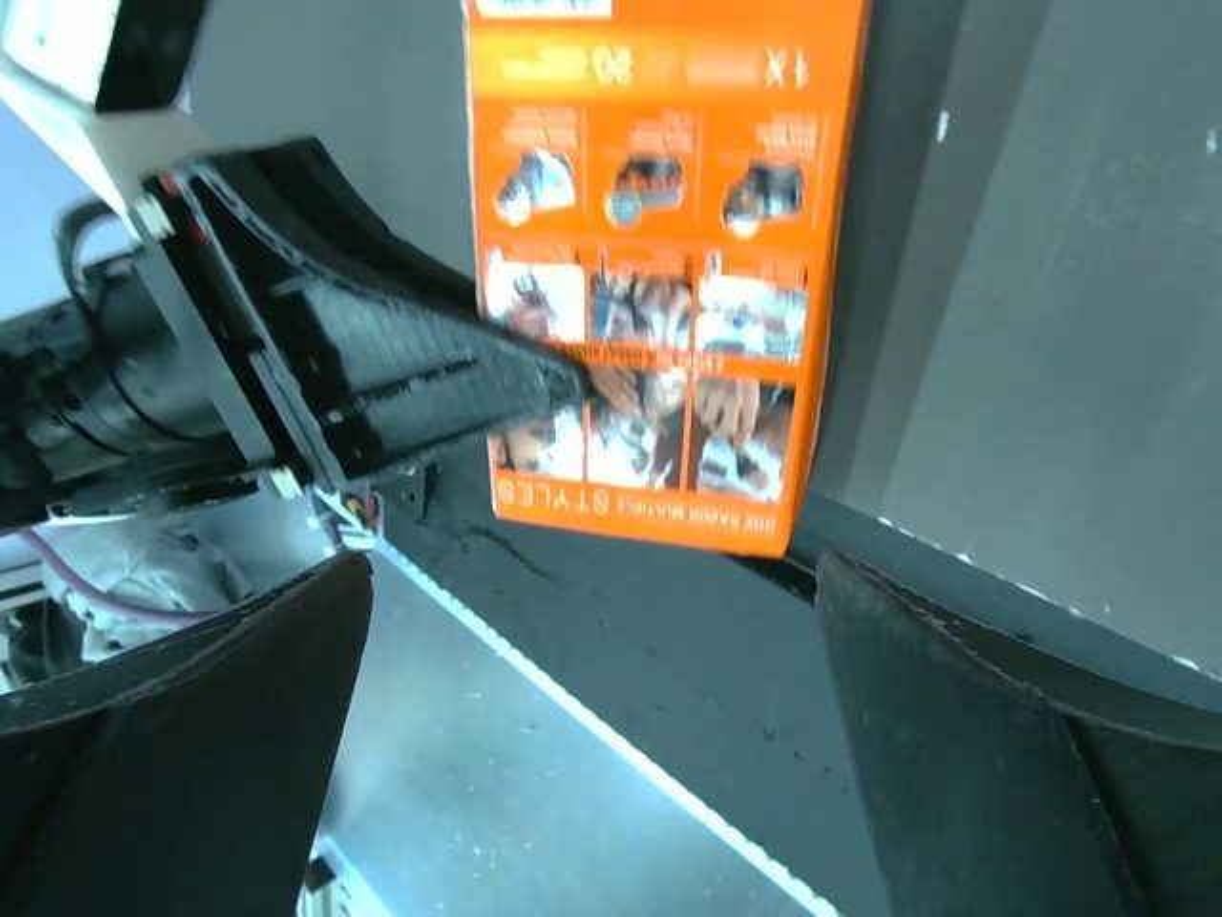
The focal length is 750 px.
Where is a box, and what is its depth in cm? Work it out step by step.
Location: (659, 142)
Edges: (478, 277), (829, 277)
Size in the image = 829 − 478 = 351 px
Real size ≈ 10.0 cm
Distance = focal length × real size / size in the image = 750 × 10.0 / 351 = 21.4 cm
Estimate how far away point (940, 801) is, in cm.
9.6
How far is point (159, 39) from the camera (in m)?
0.20
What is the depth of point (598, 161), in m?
0.20
